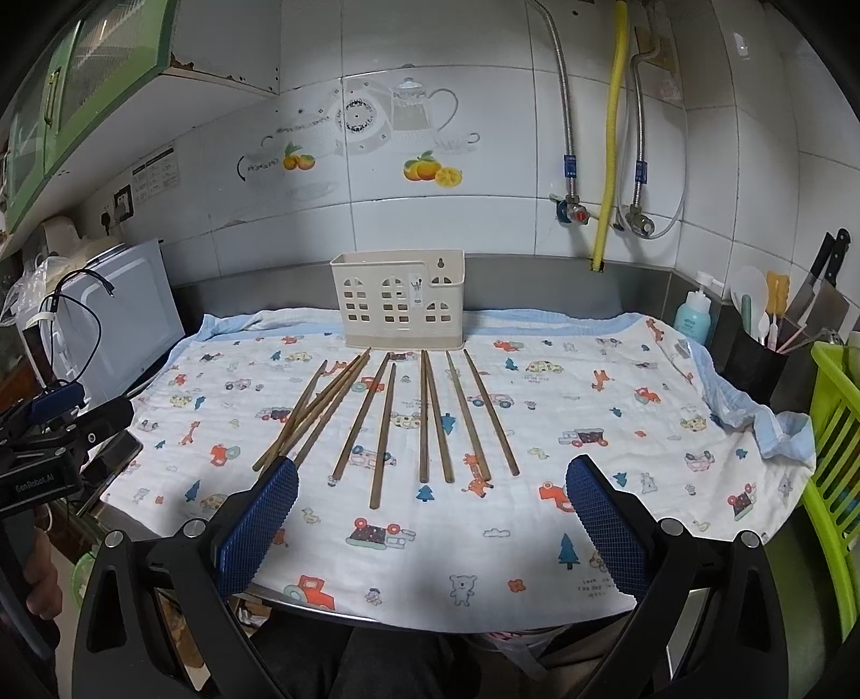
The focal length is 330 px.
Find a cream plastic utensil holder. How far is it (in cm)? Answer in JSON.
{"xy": [400, 297], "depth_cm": 46.9}
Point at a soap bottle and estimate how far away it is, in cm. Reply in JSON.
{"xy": [694, 318], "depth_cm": 41.4}
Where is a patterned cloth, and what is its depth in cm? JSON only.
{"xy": [590, 408], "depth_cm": 37.5}
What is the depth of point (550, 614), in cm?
18.3
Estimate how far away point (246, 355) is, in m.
0.531
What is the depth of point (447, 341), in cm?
50.4
